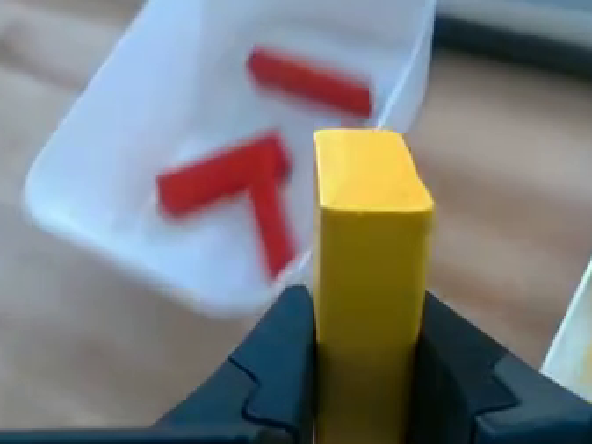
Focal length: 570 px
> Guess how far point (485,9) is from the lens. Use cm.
33.9 centimeters
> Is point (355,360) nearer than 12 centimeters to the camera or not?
Yes
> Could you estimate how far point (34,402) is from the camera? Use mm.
308 millimeters
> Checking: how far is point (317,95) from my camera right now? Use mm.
331 millimeters
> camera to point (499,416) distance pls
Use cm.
6.1 centimeters
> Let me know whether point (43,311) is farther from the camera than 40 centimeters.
No
